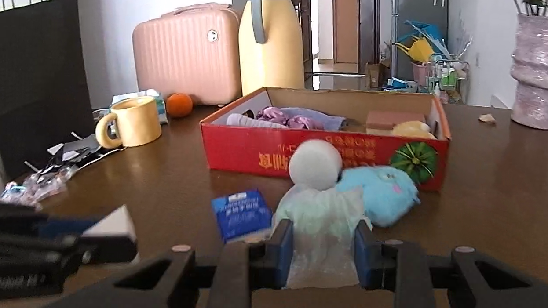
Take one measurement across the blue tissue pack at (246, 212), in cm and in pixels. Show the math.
Actual size: about 5.4 cm
Opposite edges: (216, 222), (267, 206)
Size in the image = sqrt((267 - 216)^2 + (222 - 206)^2) = 53 px
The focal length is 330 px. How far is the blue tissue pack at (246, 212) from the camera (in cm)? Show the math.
Depth = focal length * actual size / size in the image = 330 * 5.4 / 53 = 33.6 cm
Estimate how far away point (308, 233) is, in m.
0.13
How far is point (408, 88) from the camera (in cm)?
296.2
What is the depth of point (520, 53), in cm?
59.1
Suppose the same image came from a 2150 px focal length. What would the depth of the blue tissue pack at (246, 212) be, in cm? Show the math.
Depth = focal length * actual size / size in the image = 2150 * 5.4 / 53 = 219.1 cm
